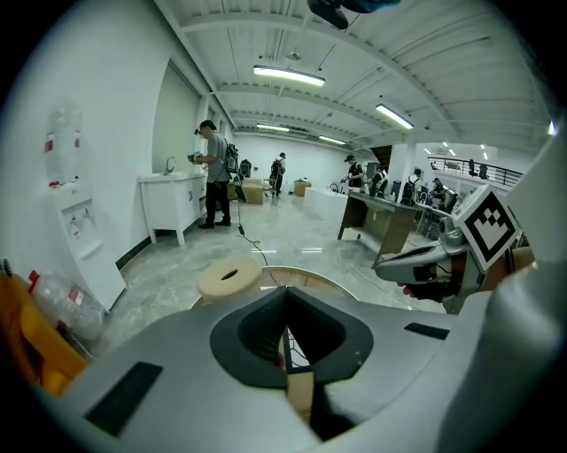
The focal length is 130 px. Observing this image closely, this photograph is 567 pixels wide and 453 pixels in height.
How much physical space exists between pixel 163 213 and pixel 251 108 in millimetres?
4038

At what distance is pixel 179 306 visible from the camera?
68.2 cm

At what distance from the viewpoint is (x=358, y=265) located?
1406 millimetres

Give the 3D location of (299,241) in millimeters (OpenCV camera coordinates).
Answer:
(198, 265, 1820)

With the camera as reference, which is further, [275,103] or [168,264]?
[275,103]

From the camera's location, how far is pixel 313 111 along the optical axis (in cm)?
317.8

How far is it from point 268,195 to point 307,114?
304.8 centimetres

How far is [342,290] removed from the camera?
1.620ft

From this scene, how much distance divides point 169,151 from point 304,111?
373.1 centimetres

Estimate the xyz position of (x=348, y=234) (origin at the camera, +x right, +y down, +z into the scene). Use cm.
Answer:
(115.1, 21.7, 226.2)

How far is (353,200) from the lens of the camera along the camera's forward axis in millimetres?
1804

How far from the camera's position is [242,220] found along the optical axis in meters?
2.31

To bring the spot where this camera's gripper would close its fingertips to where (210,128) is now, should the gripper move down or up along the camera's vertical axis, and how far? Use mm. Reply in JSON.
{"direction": "up", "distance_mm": 1289}

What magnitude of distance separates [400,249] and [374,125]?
142.39 inches

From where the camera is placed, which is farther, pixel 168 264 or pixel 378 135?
pixel 378 135

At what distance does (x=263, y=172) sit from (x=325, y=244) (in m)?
4.41

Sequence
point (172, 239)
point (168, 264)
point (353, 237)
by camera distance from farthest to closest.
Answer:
point (353, 237) → point (172, 239) → point (168, 264)

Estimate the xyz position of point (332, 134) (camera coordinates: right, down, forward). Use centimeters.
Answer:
(177.6, -326.9, 426.2)

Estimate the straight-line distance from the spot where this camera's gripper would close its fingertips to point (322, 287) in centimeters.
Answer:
51.3

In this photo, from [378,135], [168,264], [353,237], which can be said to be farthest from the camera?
[378,135]

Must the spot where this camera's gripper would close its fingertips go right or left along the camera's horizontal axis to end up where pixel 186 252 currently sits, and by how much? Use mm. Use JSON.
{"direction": "left", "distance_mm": 1075}

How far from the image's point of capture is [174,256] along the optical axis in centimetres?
115.0

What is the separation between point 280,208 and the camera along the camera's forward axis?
11.184 ft

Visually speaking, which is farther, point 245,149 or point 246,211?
point 245,149

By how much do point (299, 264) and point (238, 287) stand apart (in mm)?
1071

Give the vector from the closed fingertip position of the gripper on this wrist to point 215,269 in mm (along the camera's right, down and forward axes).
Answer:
(-242, 105, 300)

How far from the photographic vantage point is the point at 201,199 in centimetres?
189.1
